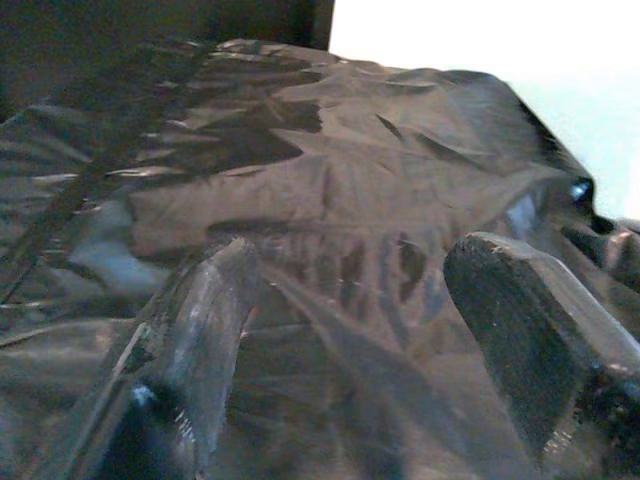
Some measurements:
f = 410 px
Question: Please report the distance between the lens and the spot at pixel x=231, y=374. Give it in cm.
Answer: 8.3 centimeters

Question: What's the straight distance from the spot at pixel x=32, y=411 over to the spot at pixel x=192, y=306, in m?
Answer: 0.118 meters

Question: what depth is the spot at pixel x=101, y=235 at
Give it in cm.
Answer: 22.2 centimeters

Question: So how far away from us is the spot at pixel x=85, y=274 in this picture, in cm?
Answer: 19.6 centimeters

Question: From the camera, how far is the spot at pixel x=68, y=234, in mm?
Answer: 220 millimeters

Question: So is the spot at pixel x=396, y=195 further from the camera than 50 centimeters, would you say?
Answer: no

